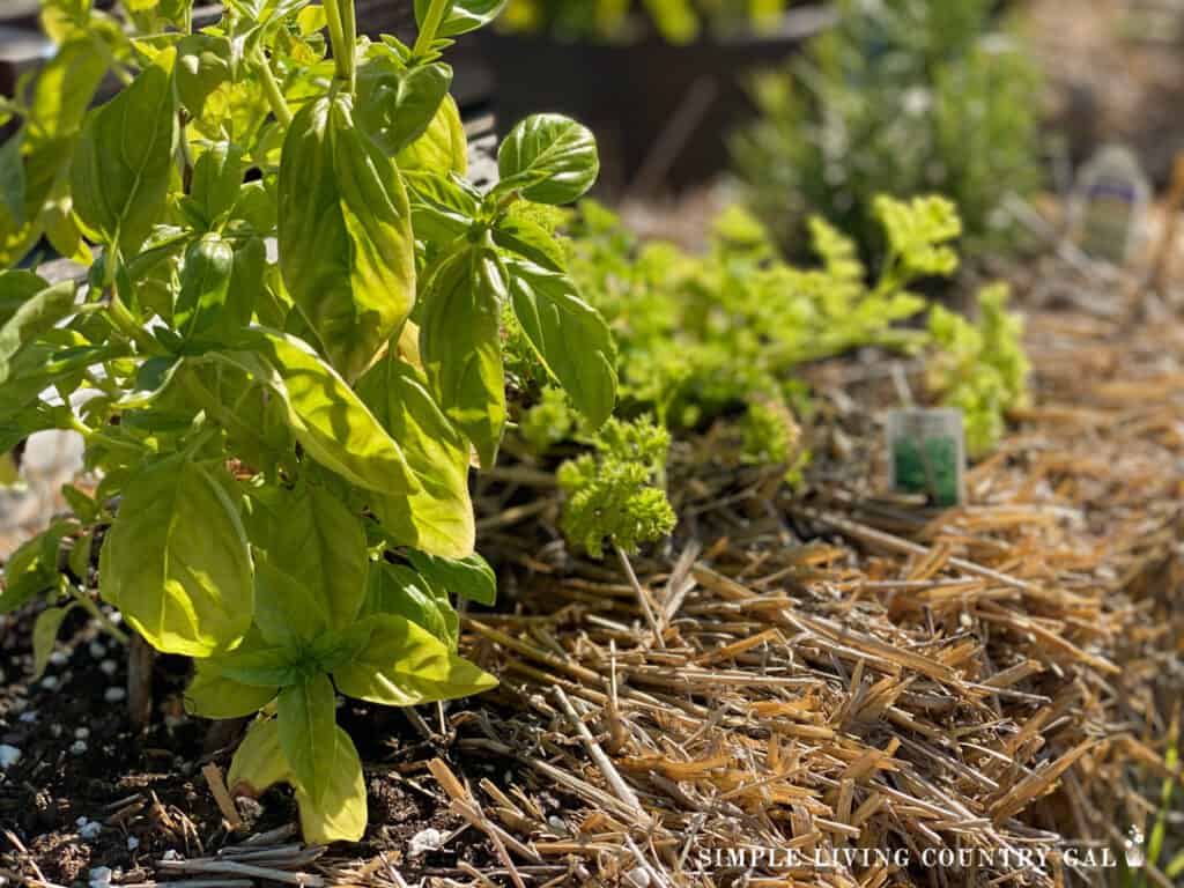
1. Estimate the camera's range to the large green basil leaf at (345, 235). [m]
approximately 0.604 m
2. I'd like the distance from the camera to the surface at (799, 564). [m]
approximately 0.789 m
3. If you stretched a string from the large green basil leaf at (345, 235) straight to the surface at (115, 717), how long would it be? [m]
approximately 0.240 m
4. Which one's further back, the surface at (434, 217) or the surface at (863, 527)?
the surface at (863, 527)
